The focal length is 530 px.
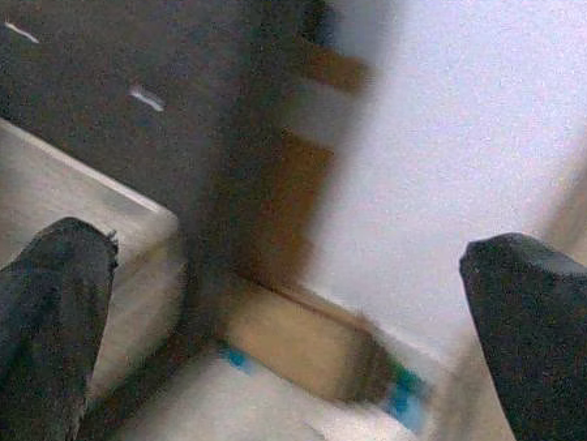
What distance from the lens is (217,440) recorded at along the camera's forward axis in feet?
2.92

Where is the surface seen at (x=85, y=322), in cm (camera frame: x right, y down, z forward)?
(-3.3, 1.6, 8.1)

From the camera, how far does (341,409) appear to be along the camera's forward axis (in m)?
1.02

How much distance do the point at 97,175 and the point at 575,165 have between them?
0.76 metres

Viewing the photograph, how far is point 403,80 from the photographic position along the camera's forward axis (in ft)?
3.10

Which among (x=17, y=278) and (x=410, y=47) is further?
(x=410, y=47)

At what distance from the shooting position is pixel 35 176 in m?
0.75

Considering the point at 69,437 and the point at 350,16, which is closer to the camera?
the point at 69,437

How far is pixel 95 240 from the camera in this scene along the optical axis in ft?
0.30

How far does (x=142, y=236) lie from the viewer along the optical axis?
2.359ft

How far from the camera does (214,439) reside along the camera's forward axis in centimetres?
88.9

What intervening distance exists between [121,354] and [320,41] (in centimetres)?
63.6

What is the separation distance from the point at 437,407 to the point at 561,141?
1.729ft

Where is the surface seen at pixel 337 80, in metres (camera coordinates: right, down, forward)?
(0.077, -0.253, 0.967)

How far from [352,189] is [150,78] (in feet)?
1.56

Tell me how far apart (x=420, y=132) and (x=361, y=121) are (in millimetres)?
107

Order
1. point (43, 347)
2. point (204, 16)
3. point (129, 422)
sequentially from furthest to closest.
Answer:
point (129, 422)
point (204, 16)
point (43, 347)

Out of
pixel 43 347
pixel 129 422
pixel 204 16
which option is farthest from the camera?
pixel 129 422

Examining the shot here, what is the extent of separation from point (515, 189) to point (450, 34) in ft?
0.94

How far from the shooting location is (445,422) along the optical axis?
954 millimetres

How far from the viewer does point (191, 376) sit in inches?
38.21

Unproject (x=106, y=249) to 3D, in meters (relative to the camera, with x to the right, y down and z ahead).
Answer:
(-0.034, 0.005, 0.095)

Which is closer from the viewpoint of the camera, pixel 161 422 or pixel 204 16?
pixel 204 16
